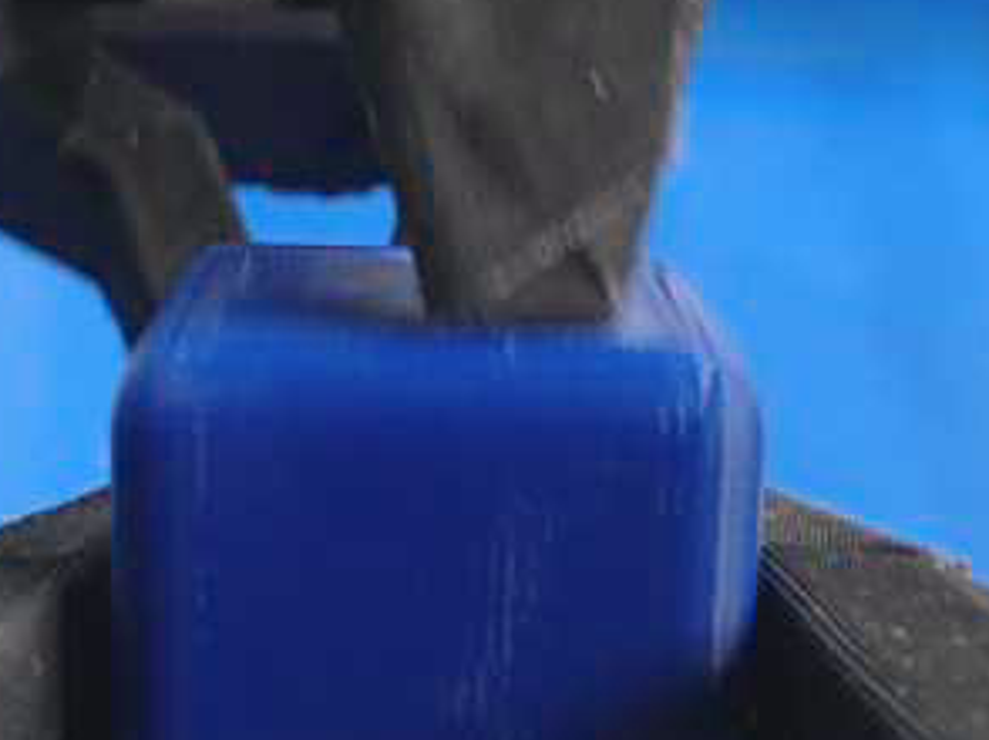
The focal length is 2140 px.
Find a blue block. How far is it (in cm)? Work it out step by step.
Pixel: (438, 563)
Edge pixels: (117, 610), (753, 616)
Size in the image = √((753 − 117)² + (616 − 610)²) = 636 px
Physical size ≈ 3.9 cm
Depth = focal length × physical size ÷ size in the image = 2140 × 3.9 ÷ 636 = 13.1 cm
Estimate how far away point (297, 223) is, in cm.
56.0
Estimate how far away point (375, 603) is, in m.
0.13
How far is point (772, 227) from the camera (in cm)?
57.8
